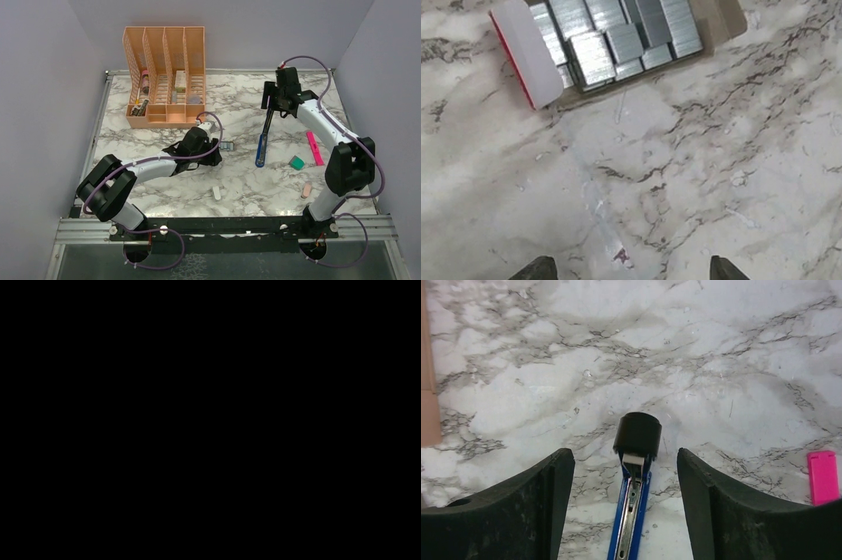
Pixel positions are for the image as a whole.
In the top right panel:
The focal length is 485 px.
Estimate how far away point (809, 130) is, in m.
0.225
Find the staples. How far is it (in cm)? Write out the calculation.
Position in the image: (618, 28)
Edges: (618, 25), (631, 60)
Size in pixels = √((631 − 618)² + (60 − 25)²) = 37 px
True size ≈ 1.3 cm
Distance from the camera = focal length × true size ÷ size in pixels = 485 × 1.3 ÷ 37 = 17.0 cm
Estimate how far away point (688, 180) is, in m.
0.201
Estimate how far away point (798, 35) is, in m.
0.218
